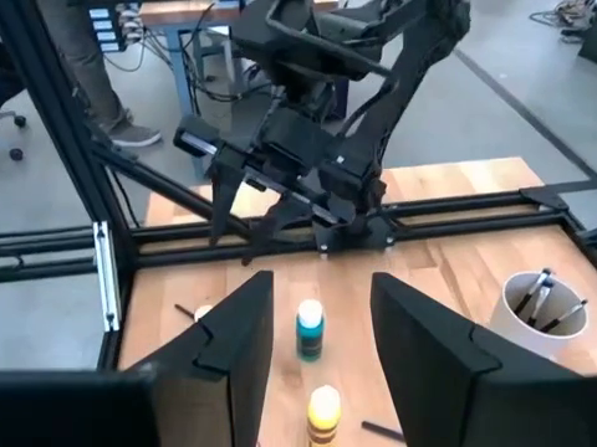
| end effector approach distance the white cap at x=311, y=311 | 30 cm |
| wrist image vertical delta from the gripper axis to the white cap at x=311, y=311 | 21 cm down |
